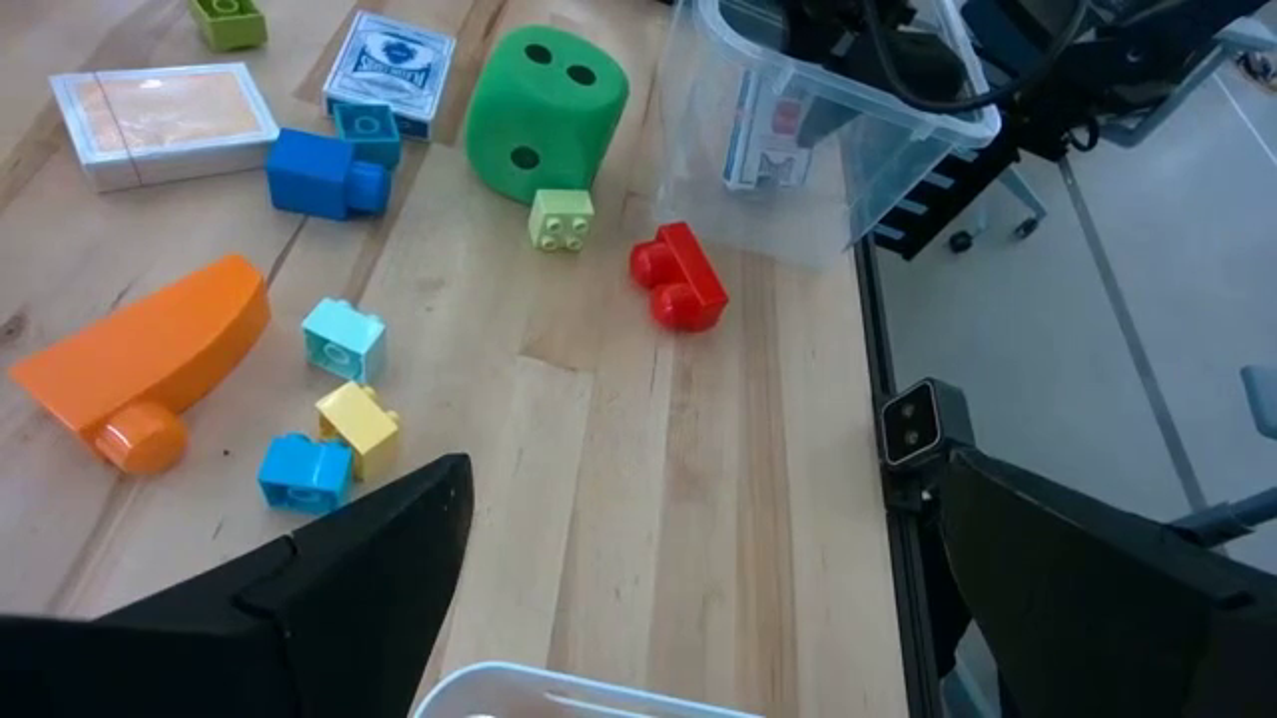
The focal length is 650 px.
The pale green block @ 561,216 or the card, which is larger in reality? card
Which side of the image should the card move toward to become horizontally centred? right
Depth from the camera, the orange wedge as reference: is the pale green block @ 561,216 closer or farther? farther
